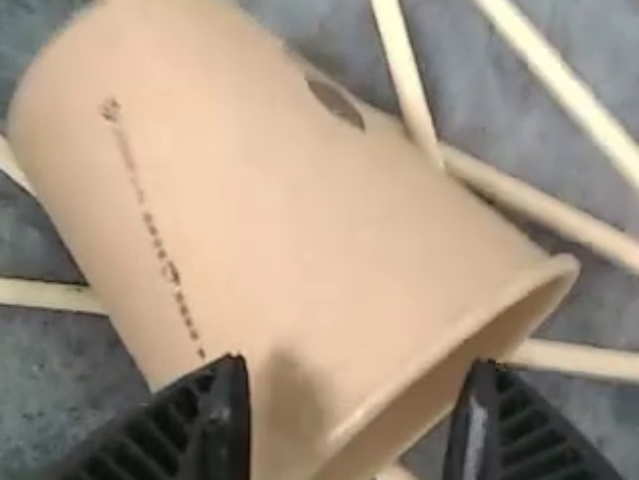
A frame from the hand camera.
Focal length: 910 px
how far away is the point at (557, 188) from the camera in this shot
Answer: 23.5 centimetres
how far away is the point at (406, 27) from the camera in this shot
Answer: 23.3 centimetres
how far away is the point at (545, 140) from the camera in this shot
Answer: 23.5 centimetres
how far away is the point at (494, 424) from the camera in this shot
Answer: 11.5 centimetres
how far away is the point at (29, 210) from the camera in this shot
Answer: 21.6 centimetres
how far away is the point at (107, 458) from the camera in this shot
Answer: 10.6 centimetres
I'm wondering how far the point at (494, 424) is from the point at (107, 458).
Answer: 4.7 centimetres
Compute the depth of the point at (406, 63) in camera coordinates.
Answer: 22.6 centimetres
